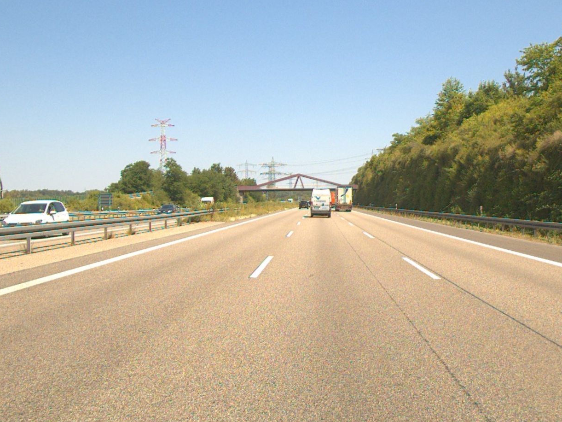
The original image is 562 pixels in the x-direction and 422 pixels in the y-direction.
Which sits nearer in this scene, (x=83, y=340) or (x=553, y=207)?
(x=83, y=340)

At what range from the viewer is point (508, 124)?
63.1 meters

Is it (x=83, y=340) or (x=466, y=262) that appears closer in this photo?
(x=83, y=340)

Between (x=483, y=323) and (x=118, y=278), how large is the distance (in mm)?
8090

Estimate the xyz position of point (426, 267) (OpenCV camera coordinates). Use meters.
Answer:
(3.47, 1.29, 17.51)

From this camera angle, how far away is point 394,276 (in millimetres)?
15658

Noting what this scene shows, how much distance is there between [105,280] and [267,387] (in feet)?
28.6

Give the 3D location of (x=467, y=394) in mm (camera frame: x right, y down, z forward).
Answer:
(1511, 1413, 5960)

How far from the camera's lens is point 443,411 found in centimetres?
546

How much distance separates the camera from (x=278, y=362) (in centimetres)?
716

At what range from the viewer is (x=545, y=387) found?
616 centimetres

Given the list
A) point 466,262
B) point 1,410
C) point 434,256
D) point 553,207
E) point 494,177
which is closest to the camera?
point 1,410

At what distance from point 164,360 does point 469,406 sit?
3070 mm

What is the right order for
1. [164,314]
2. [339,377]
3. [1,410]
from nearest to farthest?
[1,410]
[339,377]
[164,314]

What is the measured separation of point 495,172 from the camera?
5318 cm

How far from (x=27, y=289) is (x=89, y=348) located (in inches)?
219

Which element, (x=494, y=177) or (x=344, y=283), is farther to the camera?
(x=494, y=177)

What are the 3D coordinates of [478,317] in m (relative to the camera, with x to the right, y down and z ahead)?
(2.69, 1.38, 9.98)

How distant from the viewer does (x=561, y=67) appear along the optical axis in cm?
4996

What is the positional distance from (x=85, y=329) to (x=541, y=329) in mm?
5523

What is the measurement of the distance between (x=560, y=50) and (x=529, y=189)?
12.8m

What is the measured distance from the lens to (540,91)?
50.0 meters

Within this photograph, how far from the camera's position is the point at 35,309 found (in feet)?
34.8
